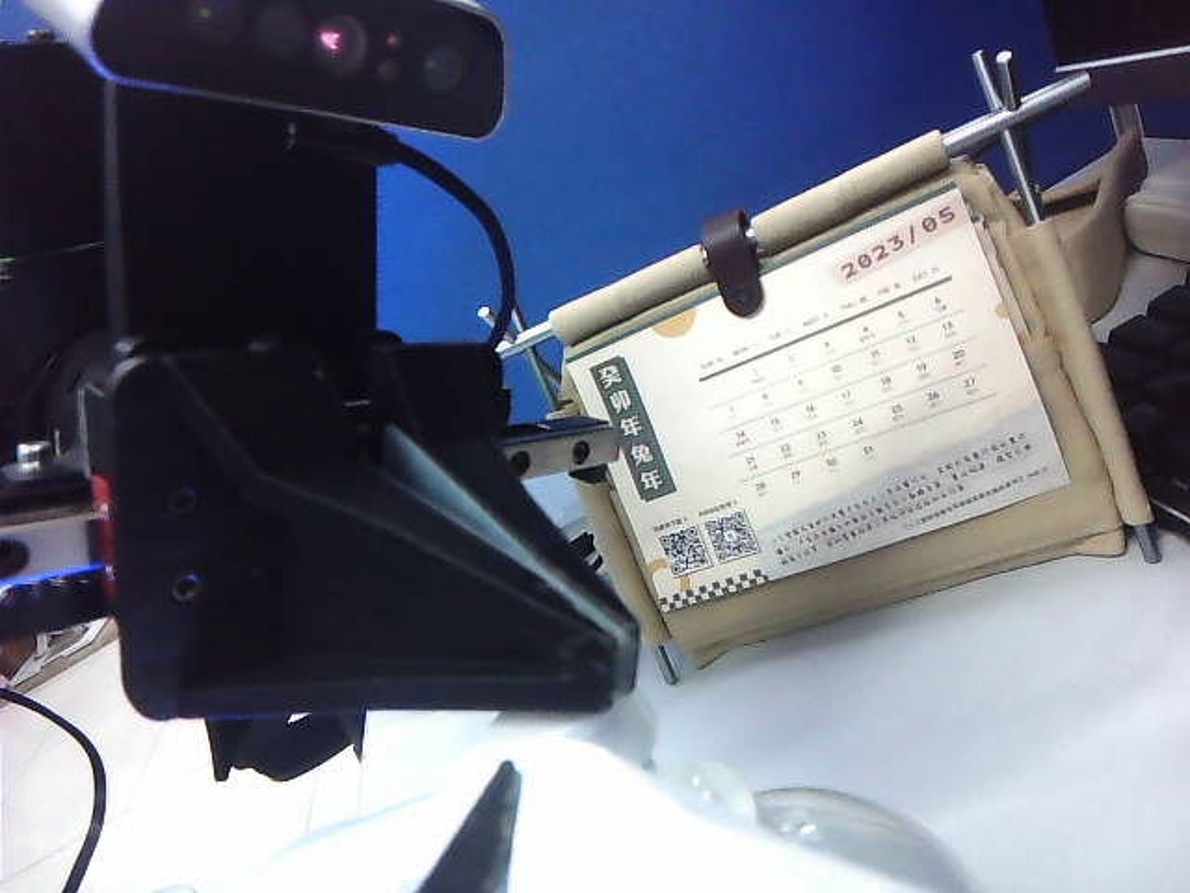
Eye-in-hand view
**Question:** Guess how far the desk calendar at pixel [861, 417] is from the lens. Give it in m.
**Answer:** It's roughly 0.313 m from the lens.

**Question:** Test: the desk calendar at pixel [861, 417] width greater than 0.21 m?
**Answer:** no

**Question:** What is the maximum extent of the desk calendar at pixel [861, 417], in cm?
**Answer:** My estimate is 16.1 cm.

